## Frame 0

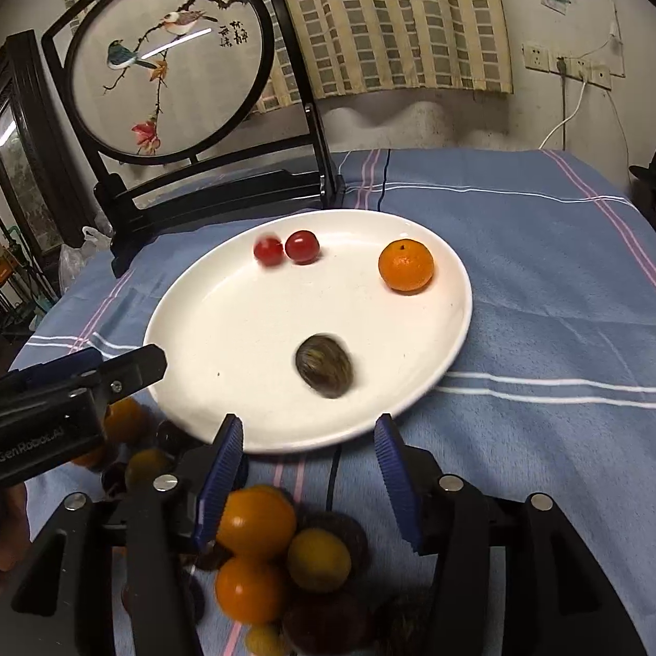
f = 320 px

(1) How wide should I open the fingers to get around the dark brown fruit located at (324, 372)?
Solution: 0.030 m.
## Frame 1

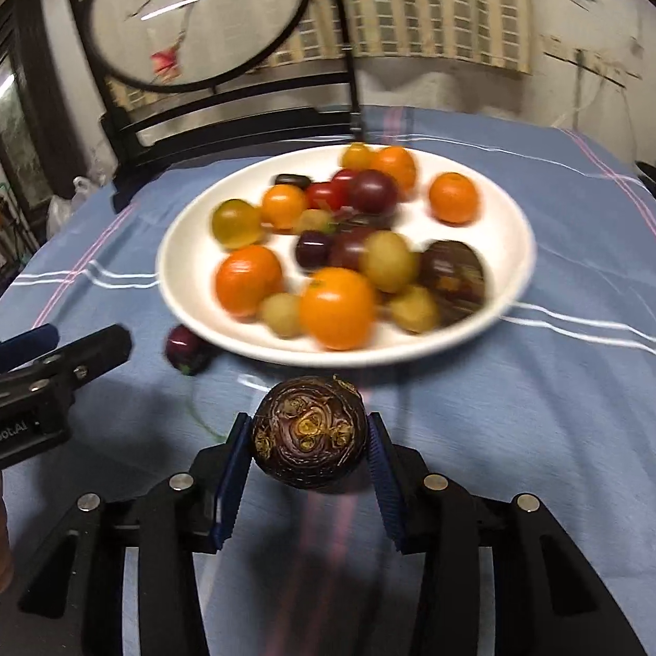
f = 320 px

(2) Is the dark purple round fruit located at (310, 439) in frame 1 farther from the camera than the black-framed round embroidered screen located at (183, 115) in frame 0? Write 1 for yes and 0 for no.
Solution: 0
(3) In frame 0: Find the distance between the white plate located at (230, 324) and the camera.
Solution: 0.272 m.
